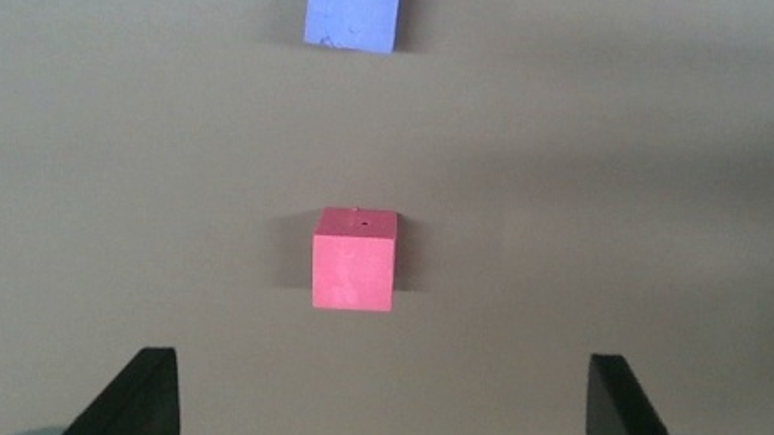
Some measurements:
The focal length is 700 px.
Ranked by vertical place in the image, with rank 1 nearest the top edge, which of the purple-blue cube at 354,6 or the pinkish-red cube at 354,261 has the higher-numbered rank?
the pinkish-red cube
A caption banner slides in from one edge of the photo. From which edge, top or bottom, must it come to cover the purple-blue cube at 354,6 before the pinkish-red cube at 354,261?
top
